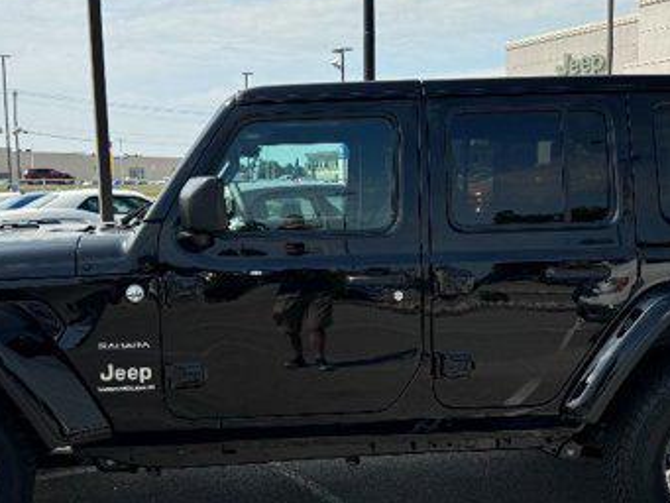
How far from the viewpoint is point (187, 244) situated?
383cm

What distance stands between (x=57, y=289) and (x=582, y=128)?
2.35 metres

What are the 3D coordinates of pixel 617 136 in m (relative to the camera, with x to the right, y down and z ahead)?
(1.24, -0.50, 4.06)

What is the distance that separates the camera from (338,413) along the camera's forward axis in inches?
155

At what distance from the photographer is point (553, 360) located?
157 inches

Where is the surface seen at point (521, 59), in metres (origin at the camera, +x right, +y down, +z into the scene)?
(8.70, -8.91, 43.14)

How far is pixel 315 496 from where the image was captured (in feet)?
15.9

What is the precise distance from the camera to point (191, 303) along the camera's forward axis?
3804 mm

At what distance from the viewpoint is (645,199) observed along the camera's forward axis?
4029mm

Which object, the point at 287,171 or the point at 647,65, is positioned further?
the point at 647,65

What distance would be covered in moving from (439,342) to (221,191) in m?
1.12

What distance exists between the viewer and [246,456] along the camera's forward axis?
3877mm

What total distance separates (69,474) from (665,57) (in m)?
33.6

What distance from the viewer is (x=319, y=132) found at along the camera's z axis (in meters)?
3.96

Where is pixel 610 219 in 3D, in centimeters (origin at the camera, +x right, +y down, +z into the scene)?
(120, -14, 400)

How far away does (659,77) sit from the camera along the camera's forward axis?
13.6 feet

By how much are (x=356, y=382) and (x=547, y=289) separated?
0.91 metres

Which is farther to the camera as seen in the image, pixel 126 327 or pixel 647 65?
pixel 647 65

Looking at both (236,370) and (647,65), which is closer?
(236,370)

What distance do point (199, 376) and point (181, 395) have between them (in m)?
0.11

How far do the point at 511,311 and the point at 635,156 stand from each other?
0.89 m
